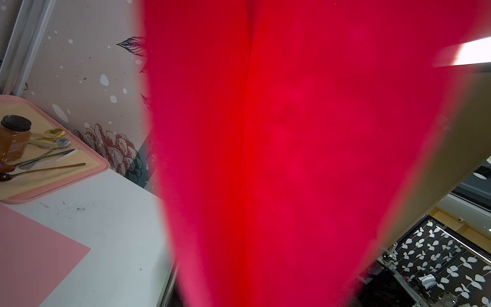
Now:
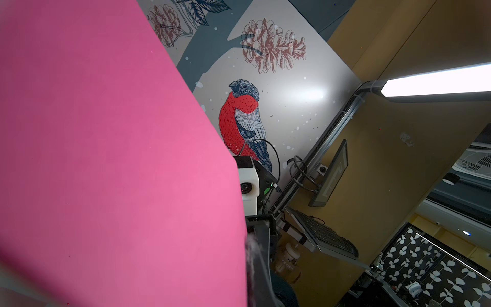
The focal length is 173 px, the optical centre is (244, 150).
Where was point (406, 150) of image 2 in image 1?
[440, 134]
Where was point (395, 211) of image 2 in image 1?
[421, 198]
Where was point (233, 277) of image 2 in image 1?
moved
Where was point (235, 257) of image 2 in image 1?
moved
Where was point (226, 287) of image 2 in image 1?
moved
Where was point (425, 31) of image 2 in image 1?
out of view
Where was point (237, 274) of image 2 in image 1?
moved
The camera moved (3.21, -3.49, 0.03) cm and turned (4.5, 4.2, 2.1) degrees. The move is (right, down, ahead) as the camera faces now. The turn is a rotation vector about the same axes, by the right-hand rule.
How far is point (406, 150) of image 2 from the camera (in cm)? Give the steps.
Match in image 1: (440, 134)
Lens distortion: small
With the camera's turn undone = (440, 134) rotated by (-4.5, -4.2, -2.1) degrees = (412, 142)
Disparity in y = 142 − 150 = -8 px, too small to triangulate
Depth by eye ≈ 82.1 cm
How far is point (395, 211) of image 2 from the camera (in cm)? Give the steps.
Match in image 1: (421, 198)
Lens distortion: small
With the camera's turn undone = (421, 198) rotated by (-4.5, -4.2, -2.1) degrees = (402, 203)
Disparity in y = 203 − 211 = -8 px, too small to triangulate
Depth by eye ≈ 88.8 cm
